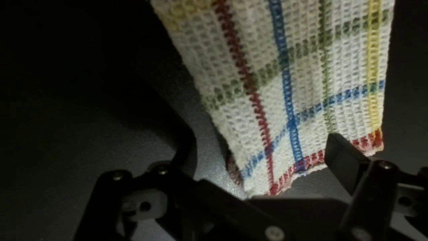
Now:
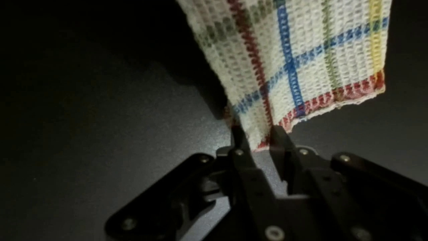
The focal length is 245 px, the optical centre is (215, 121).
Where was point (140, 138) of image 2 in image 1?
hidden
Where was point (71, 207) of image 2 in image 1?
out of view
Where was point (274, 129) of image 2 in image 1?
moved
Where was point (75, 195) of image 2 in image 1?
out of view
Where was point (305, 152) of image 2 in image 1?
on the gripper
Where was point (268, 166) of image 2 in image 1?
hidden
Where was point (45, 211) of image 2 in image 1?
out of view
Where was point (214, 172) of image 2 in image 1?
on the gripper
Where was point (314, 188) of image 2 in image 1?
on the gripper
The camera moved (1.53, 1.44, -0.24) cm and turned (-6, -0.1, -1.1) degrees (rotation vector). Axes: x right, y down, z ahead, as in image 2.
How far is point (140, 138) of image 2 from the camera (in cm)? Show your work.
In image 1: hidden, so can't triangulate
Estimated depth ~ 16.7 cm
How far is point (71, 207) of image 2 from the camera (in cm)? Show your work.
In image 1: out of view, so can't triangulate
Estimated depth ~ 18.3 cm
